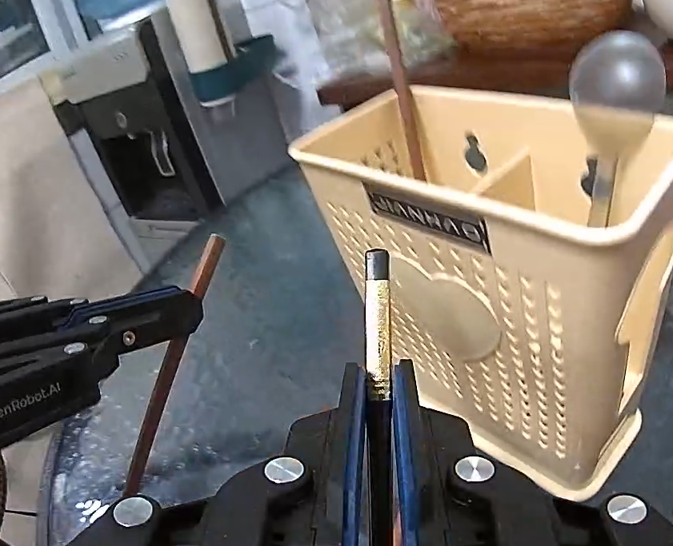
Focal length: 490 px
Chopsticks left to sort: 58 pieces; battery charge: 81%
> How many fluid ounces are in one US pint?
There are 16 US fluid ounces in one US pint.
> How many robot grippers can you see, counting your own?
I can see two robot grippers.
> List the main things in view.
Robot grippers, thin sticks, a cream perforated container, a rounded spoon or ladle, a dark tabletop, a woven item
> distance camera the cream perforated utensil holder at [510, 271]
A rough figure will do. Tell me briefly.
13 centimetres or so.
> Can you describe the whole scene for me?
Two black robot grippers are working over a dark, glossy tabletop, each holding a thin stick. A cream perforated container with a brown stick and a rounded spoon or ladle in it stands on the right. Behind it are what looks like a drinks dispenser on the left and a woven item at the top.
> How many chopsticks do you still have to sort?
58 pieces
